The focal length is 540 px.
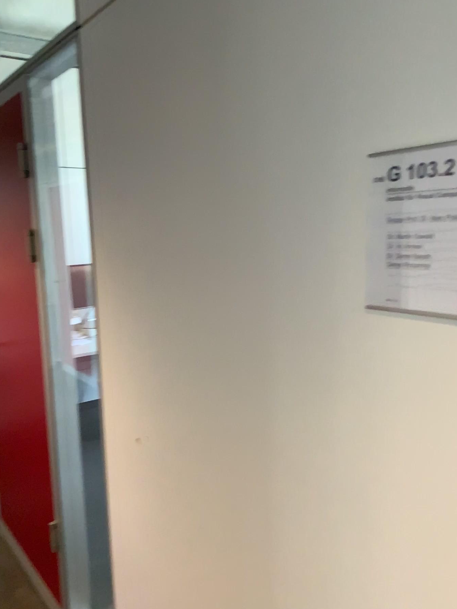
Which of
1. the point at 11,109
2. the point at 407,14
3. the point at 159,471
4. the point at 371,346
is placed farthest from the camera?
the point at 11,109

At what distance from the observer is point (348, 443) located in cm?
83

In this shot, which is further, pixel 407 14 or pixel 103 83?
pixel 103 83

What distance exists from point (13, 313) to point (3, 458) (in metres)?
0.88

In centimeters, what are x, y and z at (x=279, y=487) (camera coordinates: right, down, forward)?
(9, 33, 98)

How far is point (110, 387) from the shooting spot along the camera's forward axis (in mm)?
1539

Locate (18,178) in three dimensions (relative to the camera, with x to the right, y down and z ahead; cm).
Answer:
(-84, -50, 215)

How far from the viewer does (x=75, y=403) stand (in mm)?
2043

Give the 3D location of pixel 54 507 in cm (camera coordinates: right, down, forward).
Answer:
(-68, 79, 211)

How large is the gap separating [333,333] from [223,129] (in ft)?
1.44

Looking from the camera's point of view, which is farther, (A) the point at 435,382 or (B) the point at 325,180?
(B) the point at 325,180

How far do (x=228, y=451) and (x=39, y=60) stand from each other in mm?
1476

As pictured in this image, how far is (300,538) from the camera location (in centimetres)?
95

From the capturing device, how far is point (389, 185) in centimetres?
72

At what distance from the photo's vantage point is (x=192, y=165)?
1.09 meters

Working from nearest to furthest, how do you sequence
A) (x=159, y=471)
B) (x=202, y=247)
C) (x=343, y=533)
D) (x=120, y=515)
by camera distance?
(x=343, y=533) < (x=202, y=247) < (x=159, y=471) < (x=120, y=515)

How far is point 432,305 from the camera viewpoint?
2.27 ft

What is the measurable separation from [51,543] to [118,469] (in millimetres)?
862

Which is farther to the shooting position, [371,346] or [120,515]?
[120,515]

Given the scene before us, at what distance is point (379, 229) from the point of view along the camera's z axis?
0.74 m

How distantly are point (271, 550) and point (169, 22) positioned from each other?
1.07m

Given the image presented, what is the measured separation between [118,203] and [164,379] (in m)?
0.46

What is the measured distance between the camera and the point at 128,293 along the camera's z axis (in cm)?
138
